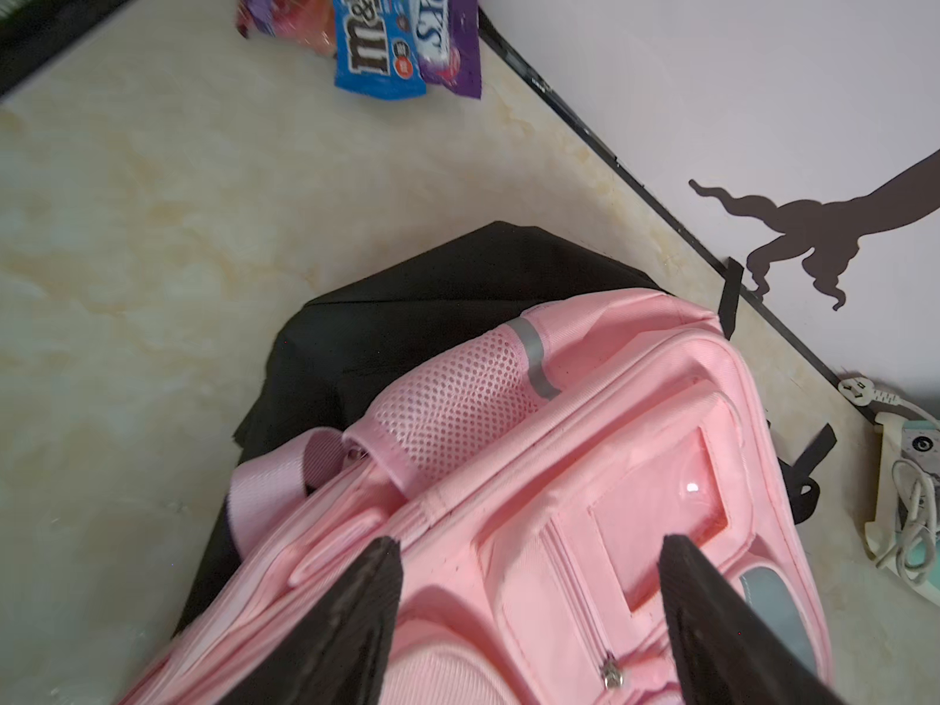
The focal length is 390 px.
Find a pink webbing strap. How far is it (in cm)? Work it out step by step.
Location: (272, 478)
Edges: (257, 458), (299, 504)
Span in pixels = √((299 − 257)² + (504 − 458)²) = 62 px
True span ≈ 2.5 cm
Depth = focal length × true span ÷ span in pixels = 390 × 2.5 ÷ 62 = 15.7 cm
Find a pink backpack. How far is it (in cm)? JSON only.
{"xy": [577, 436], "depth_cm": 17.6}
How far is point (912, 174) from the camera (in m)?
0.34
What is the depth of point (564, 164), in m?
0.37
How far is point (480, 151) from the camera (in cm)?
33.0
